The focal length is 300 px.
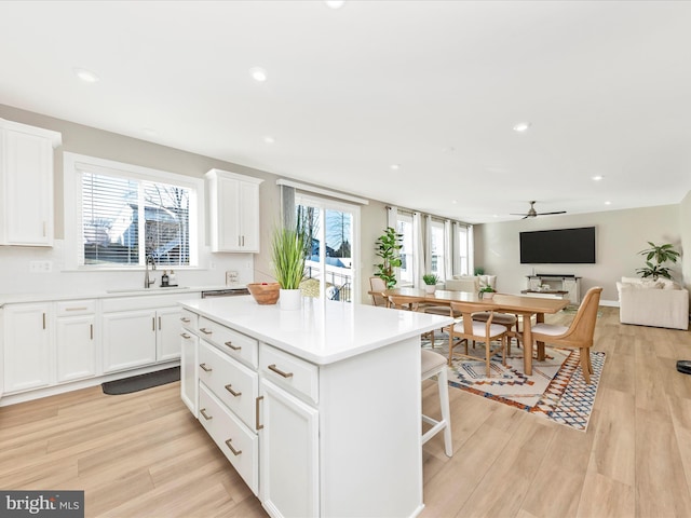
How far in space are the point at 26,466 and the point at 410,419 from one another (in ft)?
7.30

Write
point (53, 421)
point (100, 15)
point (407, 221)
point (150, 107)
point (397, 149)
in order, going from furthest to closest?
point (407, 221) → point (397, 149) → point (150, 107) → point (53, 421) → point (100, 15)

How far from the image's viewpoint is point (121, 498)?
1512 mm

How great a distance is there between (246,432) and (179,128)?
3028mm

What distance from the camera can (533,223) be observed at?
9.09m

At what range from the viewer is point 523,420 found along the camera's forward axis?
2.21 metres

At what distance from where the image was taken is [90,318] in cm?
276

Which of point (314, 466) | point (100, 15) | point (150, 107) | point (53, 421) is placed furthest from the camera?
point (150, 107)

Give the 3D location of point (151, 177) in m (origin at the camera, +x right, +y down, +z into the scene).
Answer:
(-2.27, -0.96, 3.54)

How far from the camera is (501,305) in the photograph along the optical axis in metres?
3.09

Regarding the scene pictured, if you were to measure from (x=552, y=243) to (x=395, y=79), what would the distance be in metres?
8.53

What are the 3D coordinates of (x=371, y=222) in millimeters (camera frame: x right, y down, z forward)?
(571, -780, 6504)

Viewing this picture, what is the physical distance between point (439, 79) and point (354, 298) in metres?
4.49

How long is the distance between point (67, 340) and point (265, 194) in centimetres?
280

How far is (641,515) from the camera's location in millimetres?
1388

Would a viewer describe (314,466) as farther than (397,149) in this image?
No

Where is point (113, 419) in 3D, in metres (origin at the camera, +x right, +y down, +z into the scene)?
(-1.73, 1.20, 2.26)

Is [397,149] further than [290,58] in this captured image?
Yes

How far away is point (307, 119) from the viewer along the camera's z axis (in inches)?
114

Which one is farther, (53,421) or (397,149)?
(397,149)

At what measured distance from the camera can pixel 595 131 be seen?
10.1 feet

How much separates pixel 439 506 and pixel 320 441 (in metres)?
0.87

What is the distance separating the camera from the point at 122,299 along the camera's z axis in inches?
115
